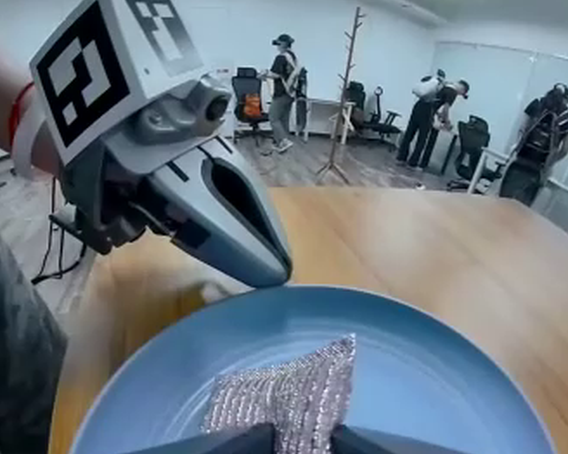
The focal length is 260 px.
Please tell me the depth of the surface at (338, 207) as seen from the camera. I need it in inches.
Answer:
15.4
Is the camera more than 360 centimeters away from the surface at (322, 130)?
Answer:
yes
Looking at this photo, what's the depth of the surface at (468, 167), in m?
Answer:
2.910
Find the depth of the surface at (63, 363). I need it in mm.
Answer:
137
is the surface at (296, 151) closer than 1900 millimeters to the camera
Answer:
no
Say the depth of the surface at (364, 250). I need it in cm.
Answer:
28.6
